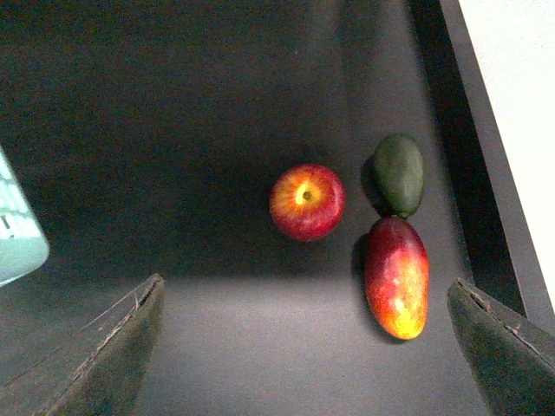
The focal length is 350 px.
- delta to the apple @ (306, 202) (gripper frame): right by 0.02 m; down by 0.10 m; forward by 0.23 m
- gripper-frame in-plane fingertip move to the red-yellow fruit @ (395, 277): right by 0.11 m; down by 0.15 m
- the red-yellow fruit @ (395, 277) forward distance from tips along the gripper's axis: 0.18 m
